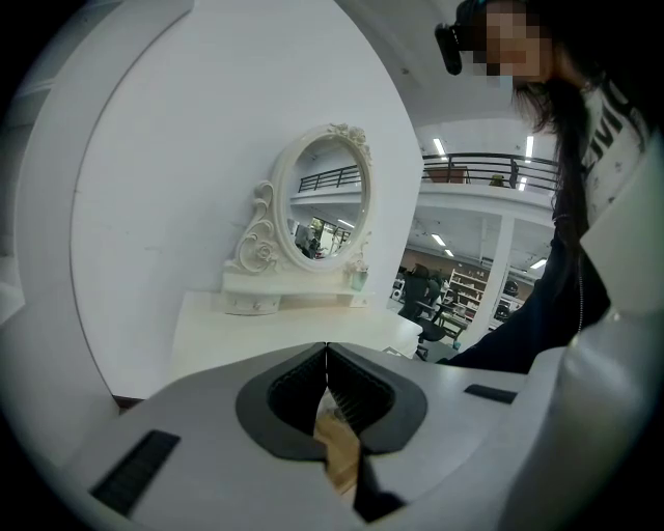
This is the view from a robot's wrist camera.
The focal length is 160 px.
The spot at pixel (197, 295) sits 43 centimeters from the camera.
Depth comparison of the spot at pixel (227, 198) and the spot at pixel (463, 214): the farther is the spot at pixel (463, 214).
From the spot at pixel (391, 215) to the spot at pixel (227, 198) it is 94 centimeters.
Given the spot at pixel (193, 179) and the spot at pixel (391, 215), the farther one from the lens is the spot at pixel (391, 215).
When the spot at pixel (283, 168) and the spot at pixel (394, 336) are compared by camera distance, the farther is the spot at pixel (394, 336).
